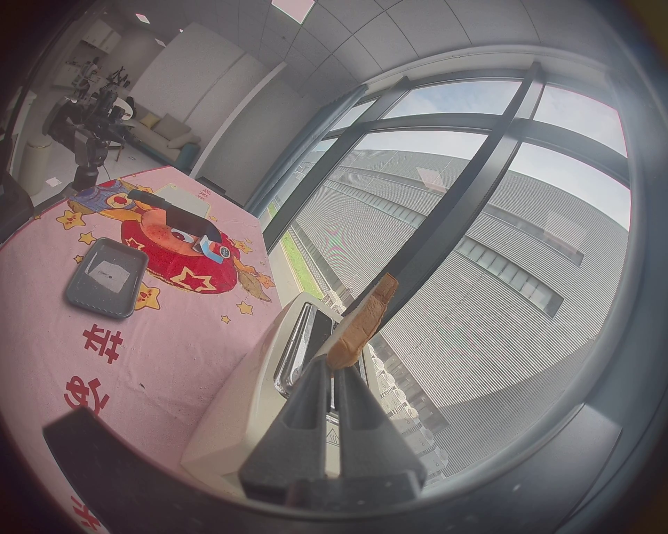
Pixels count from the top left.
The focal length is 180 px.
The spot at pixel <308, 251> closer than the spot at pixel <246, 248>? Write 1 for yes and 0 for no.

0

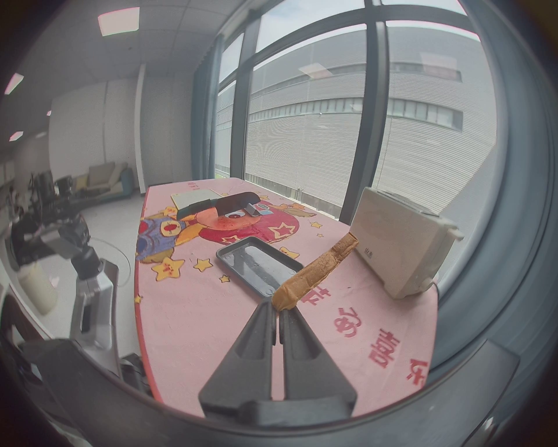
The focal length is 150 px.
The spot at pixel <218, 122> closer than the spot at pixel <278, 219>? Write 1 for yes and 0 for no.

0

